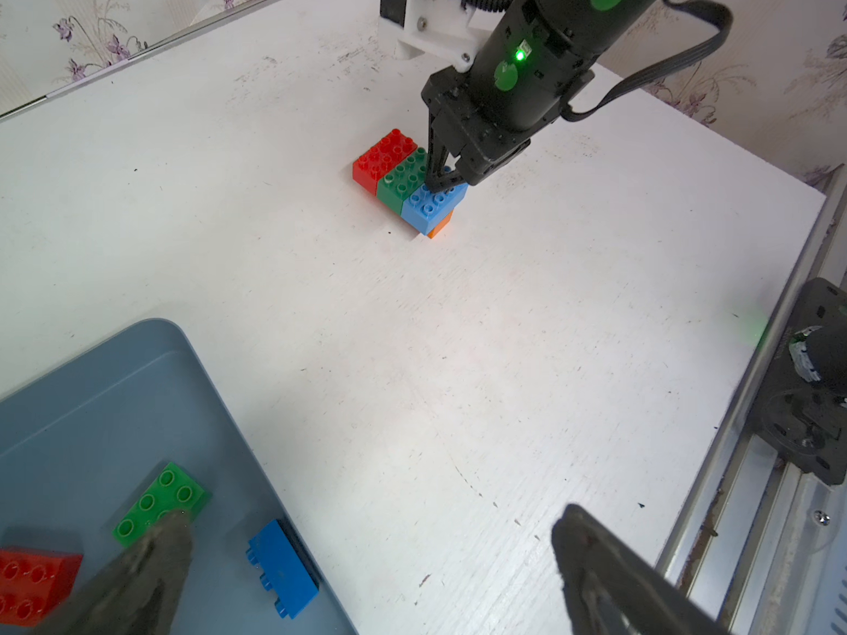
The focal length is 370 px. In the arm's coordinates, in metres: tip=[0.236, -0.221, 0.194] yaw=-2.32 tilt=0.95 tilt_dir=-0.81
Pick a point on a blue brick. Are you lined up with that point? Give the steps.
Blue brick: at (286, 577)
Where the gripper would land if lowered straight down: (358, 520)
Error right in the image ≈ -0.043 m
Error up in the image ≈ -0.027 m
Image right, in the arm's axes = (cos(yaw), sin(yaw)) = (cos(-2.32), sin(-2.32)) = (-0.681, -0.732)
Image up, in the arm's axes = (-sin(yaw), cos(yaw)) = (0.732, -0.681)
Move = error right × image right + error up × image up = -0.043 × (-0.681, -0.732) + (-0.027) × (0.732, -0.681) = (0.010, 0.050) m
Goal = tip + move = (0.236, -0.221) + (0.010, 0.050) = (0.246, -0.171) m
Length of the move = √(0.010² + 0.050²) = 0.051 m
Lined up (within 0.02 m)? 0.051 ≥ 0.02, so no
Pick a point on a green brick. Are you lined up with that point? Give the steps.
Green brick: at (172, 493)
Where the gripper would land if lowered straight down: (358, 520)
Error right in the image ≈ -0.122 m
Error up in the image ≈ 0.015 m
Image right, in the arm's axes = (cos(yaw), sin(yaw)) = (cos(-2.32), sin(-2.32)) = (-0.681, -0.732)
Image up, in the arm's axes = (-sin(yaw), cos(yaw)) = (0.732, -0.681)
Move = error right × image right + error up × image up = -0.122 × (-0.681, -0.732) + 0.015 × (0.732, -0.681) = (0.094, 0.079) m
Goal = tip + move = (0.236, -0.221) + (0.094, 0.079) = (0.330, -0.142) m
Length of the move = √(0.094² + 0.079²) = 0.123 m
Lined up (within 0.02 m)? 0.123 ≥ 0.02, so no
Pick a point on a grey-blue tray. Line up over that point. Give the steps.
Grey-blue tray: at (34, 477)
Where the gripper would land if lowered straight down: (358, 520)
Error right in the image ≈ -0.229 m
Error up in the image ≈ 0.026 m
Image right, in the arm's axes = (cos(yaw), sin(yaw)) = (cos(-2.32), sin(-2.32)) = (-0.681, -0.732)
Image up, in the arm's axes = (-sin(yaw), cos(yaw)) = (0.732, -0.681)
Move = error right × image right + error up × image up = -0.229 × (-0.681, -0.732) + 0.026 × (0.732, -0.681) = (0.175, 0.150) m
Goal = tip + move = (0.236, -0.221) + (0.175, 0.150) = (0.411, -0.071) m
Length of the move = √(0.175² + 0.150²) = 0.230 m
Lined up to begin with (within 0.02 m)? 0.230 ≥ 0.02, so no
